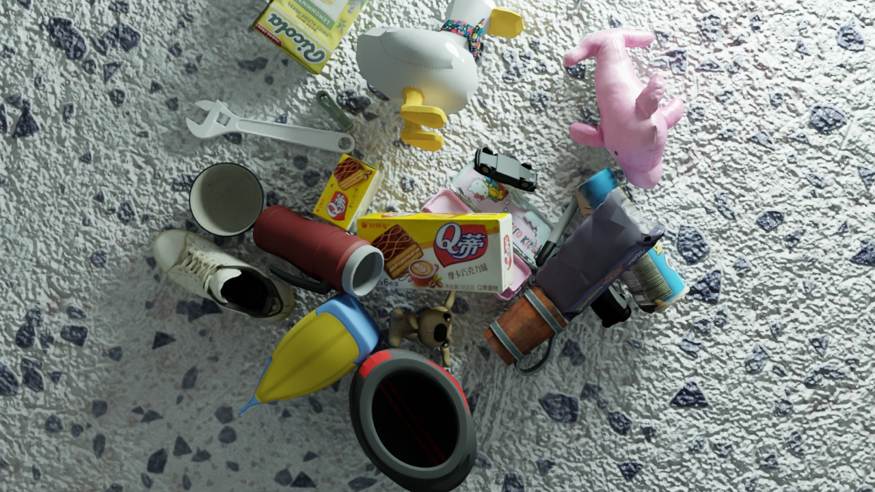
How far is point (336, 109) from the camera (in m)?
1.00
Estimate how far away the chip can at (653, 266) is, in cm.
98.1
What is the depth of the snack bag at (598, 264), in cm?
93.5
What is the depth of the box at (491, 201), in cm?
100.4
